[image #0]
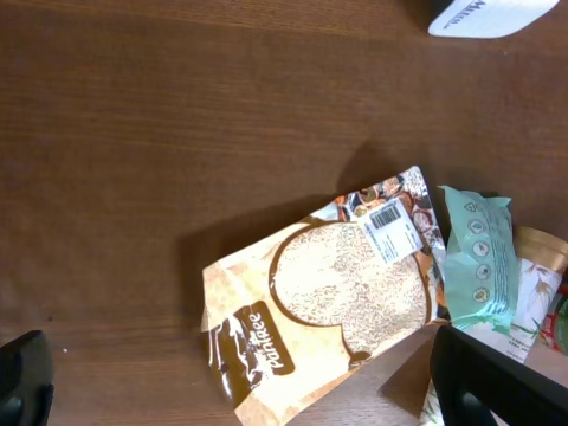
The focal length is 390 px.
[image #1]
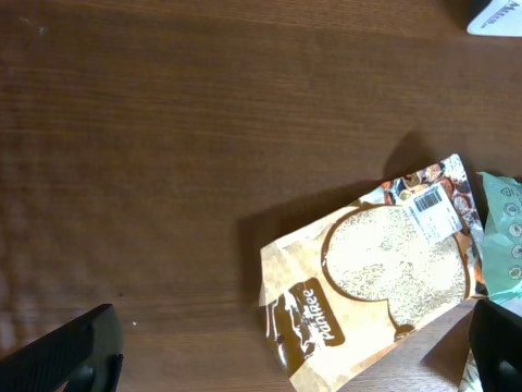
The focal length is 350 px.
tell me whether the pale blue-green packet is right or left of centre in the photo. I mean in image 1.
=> right
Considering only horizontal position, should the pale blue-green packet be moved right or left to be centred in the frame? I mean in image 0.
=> left
